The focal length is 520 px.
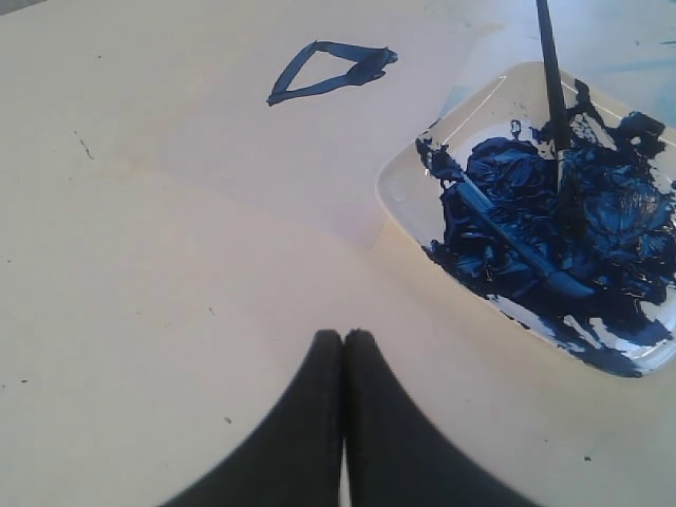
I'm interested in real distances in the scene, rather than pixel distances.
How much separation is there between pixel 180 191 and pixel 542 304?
28.8 centimetres

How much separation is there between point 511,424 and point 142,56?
47.0 centimetres

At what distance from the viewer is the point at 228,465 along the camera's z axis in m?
0.068

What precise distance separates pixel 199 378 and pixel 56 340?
0.102 meters

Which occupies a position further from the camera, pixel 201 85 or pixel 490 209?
pixel 201 85

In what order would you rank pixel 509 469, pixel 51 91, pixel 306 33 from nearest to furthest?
pixel 509 469
pixel 51 91
pixel 306 33

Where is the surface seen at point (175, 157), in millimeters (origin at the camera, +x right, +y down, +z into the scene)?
(-138, -62, 447)

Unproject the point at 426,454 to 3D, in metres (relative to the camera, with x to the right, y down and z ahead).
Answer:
(0.012, 0.030, 0.070)

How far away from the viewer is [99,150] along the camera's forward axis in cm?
45.2

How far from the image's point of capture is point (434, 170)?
42.6cm

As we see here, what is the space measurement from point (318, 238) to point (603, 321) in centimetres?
20.5

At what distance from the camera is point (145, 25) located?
1.834 feet

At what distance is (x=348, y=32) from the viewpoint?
1.832 feet

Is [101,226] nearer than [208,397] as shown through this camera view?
No

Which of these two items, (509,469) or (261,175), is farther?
(261,175)

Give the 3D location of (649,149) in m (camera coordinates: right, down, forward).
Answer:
(0.260, -0.067, 0.437)

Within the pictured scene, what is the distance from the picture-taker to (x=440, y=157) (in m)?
0.433

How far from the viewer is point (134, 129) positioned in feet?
1.534

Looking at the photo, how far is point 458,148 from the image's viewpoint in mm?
441

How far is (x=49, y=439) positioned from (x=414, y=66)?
17.16 inches

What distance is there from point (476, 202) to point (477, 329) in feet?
0.348

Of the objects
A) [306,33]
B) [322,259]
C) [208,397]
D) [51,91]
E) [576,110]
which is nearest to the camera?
[208,397]

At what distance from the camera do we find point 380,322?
35.5cm
